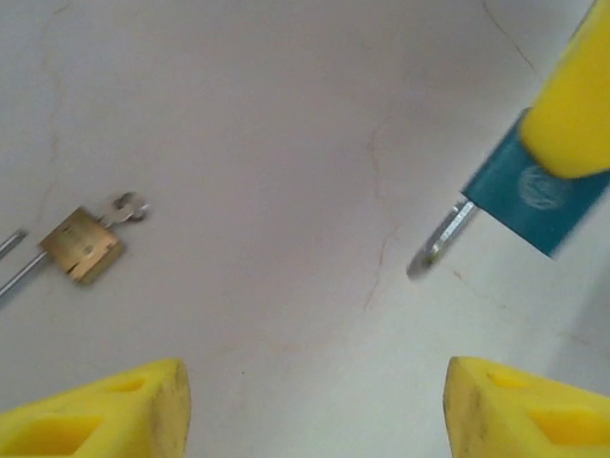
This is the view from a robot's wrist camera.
Measured from the camera, the brass padlock at [79, 244] is twenty-one centimetres away.
Seen from the camera, the spot at pixel [198, 297] lies at a depth of twenty-two centimetres.
From the lens, the table at [283, 61] is about twenty-six centimetres away.
The distance from the camera to the teal padlock at [538, 194] is ten centimetres.
Between the spot at pixel [596, 150] and the spot at pixel [275, 106], the one closer to the camera is the spot at pixel [596, 150].
The range from the camera to the spot at pixel [605, 133] is nine centimetres.
The estimated distance from the spot at pixel [97, 90] to the spot at pixel [275, 106] is ten centimetres.
The camera is separated from the spot at pixel [51, 116] by twenty-six centimetres.
